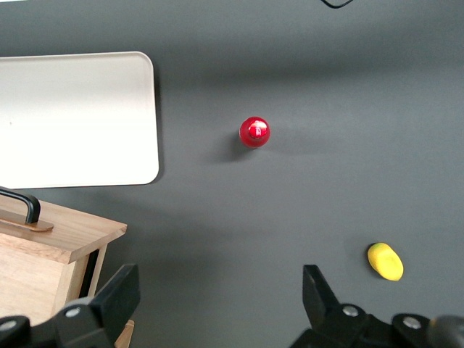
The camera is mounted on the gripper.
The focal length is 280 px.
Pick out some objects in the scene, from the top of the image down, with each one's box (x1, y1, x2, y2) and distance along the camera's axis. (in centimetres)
1. white tray: [0, 52, 159, 188], 58.4 cm
2. red ball: [239, 116, 271, 149], 42.6 cm
3. wooden box: [0, 195, 127, 326], 39.0 cm
4. yellow oval object: [368, 243, 404, 281], 56.8 cm

